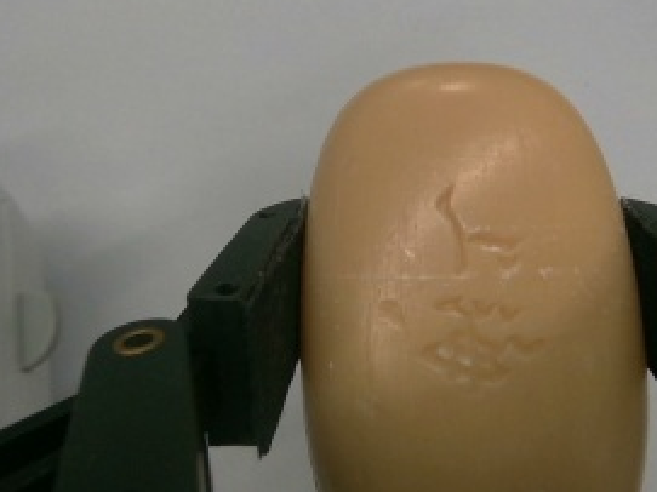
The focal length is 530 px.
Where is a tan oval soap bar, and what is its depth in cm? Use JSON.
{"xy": [476, 367], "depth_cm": 7.4}
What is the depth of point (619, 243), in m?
0.086
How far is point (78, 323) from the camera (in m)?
0.174
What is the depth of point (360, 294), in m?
0.079
